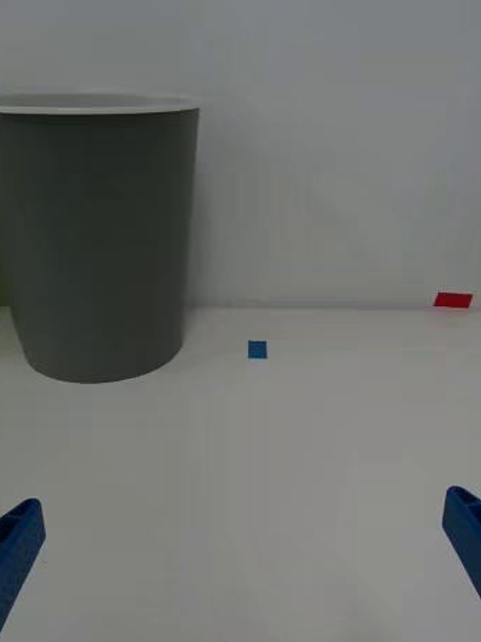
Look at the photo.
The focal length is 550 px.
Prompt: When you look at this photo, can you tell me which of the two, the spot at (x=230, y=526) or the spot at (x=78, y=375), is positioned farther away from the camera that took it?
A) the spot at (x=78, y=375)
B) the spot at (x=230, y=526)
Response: A

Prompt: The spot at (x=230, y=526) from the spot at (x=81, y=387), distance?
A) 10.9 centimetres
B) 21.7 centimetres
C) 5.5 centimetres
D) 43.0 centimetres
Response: B

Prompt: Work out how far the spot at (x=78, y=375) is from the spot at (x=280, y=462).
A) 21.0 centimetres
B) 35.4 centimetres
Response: A

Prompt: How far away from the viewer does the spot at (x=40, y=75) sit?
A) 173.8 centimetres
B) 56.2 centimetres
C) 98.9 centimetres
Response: B

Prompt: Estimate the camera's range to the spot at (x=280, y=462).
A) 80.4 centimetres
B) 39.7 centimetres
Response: B

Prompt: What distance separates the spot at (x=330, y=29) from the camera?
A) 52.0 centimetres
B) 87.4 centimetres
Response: A

